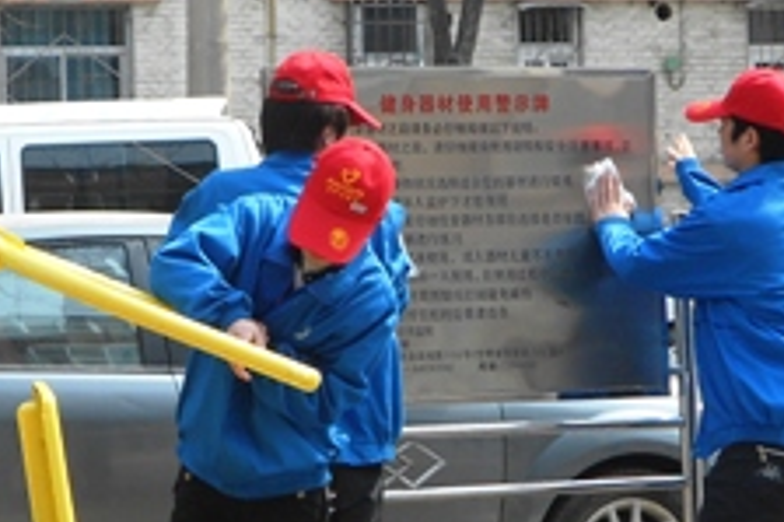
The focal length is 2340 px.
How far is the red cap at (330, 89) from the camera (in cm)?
528.0
